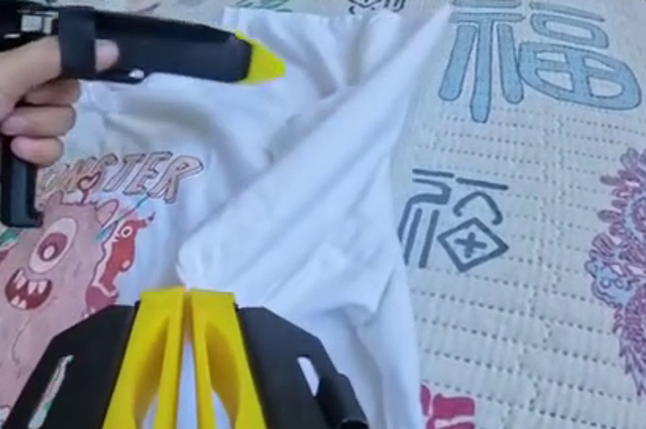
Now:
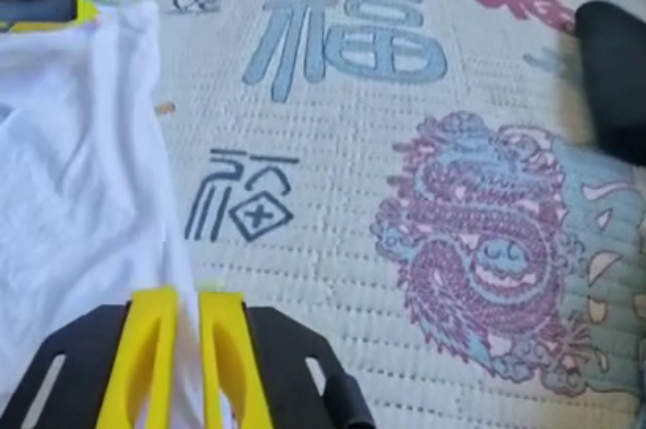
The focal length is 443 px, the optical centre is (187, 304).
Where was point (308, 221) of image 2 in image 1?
[523, 254]
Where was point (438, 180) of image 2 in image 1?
out of view
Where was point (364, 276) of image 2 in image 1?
[580, 319]
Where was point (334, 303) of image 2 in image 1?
[550, 346]
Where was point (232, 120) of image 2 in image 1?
[433, 138]
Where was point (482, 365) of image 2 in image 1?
out of view
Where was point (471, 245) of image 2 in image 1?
out of view
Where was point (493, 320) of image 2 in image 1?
out of view
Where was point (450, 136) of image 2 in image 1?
out of view
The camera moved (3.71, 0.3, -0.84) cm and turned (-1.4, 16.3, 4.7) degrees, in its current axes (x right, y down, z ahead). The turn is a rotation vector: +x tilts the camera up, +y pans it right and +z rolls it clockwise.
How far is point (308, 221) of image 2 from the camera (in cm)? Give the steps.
In image 1: (523, 254)
Lens distortion: too large to triangulate
Estimated depth: about 20.7 cm
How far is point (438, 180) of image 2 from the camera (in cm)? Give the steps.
In image 1: out of view, so can't triangulate
Estimated depth: about 20.1 cm
